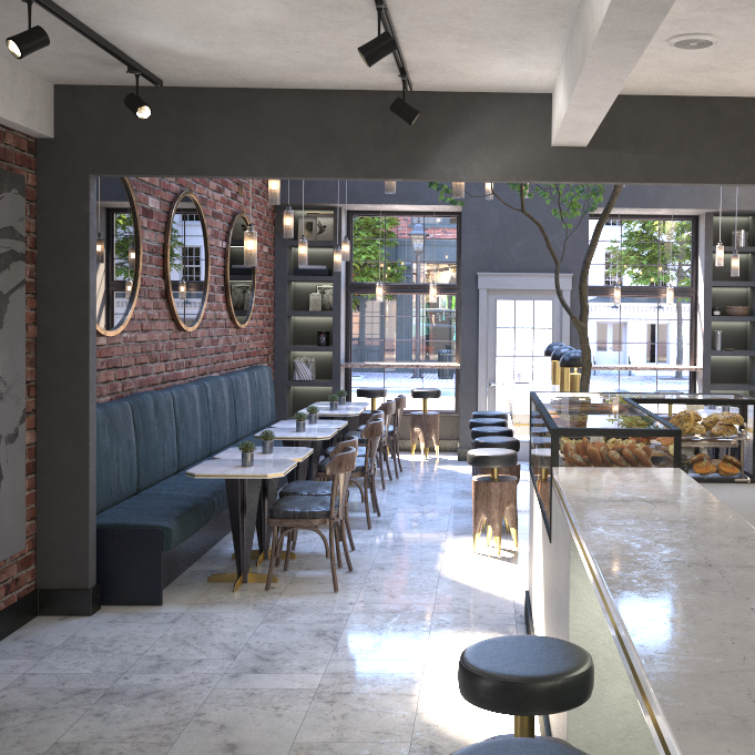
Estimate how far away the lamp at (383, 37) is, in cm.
389.2
